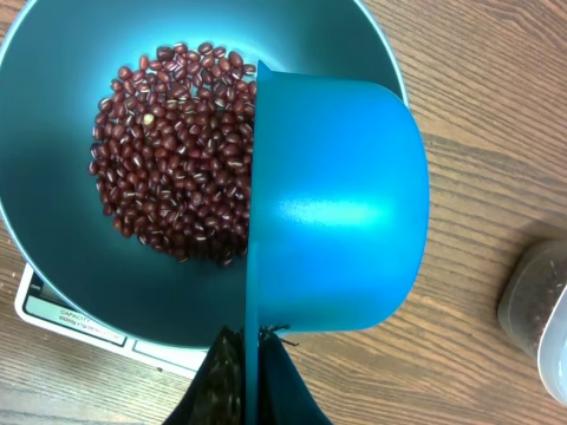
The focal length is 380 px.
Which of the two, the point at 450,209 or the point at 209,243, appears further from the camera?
the point at 450,209

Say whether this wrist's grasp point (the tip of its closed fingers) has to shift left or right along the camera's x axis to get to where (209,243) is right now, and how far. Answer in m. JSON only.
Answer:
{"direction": "left", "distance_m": 0.034}

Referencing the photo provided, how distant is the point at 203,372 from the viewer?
0.068 m

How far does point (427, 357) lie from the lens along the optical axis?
307mm

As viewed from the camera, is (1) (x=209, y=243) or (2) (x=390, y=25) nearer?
(1) (x=209, y=243)

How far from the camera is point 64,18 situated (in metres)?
0.143

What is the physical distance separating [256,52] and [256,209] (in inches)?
5.46

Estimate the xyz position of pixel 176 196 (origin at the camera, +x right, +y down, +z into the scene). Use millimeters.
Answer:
(-57, -8, 200)

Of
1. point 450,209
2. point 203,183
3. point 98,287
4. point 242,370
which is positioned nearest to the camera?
point 242,370

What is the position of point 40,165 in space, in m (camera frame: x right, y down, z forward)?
(-0.106, -0.020, 0.160)

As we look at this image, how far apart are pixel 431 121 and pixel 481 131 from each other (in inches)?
1.53

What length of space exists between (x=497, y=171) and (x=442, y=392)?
179mm

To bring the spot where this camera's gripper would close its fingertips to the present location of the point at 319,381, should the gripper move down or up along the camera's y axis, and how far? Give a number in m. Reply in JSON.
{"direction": "down", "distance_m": 0.095}

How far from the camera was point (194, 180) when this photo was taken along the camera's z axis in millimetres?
198

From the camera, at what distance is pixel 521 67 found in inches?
10.97

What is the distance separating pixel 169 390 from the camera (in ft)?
0.899

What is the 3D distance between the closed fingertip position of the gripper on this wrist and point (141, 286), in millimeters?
111

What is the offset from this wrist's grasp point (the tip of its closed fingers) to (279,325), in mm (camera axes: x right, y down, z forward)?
(6, -4, 11)

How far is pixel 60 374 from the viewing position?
0.258m

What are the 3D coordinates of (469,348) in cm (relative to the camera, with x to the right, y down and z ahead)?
(14.6, 10.8, 31.2)

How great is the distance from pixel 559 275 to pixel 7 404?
384 mm

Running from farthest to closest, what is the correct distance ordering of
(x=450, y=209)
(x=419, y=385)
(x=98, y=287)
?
(x=419, y=385), (x=450, y=209), (x=98, y=287)

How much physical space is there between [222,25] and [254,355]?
0.562ft

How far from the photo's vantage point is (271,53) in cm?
20.1

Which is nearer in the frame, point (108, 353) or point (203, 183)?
point (203, 183)

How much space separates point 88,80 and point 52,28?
3.6 cm

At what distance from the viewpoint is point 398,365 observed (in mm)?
304
